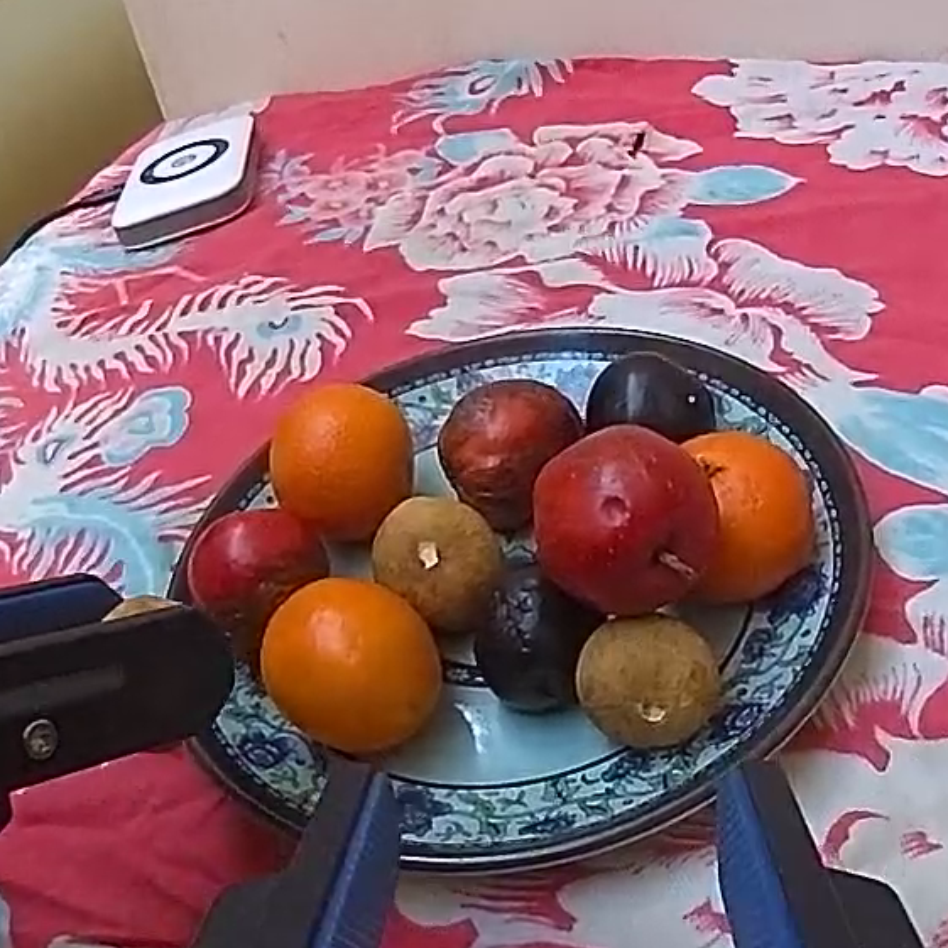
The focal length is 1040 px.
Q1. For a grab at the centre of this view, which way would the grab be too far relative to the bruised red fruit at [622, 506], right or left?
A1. left

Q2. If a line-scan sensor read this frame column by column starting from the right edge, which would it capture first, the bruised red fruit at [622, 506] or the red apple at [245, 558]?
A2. the bruised red fruit

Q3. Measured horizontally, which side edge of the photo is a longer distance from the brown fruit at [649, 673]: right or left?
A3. left

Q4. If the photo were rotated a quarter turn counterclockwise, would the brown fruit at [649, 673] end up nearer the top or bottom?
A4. top

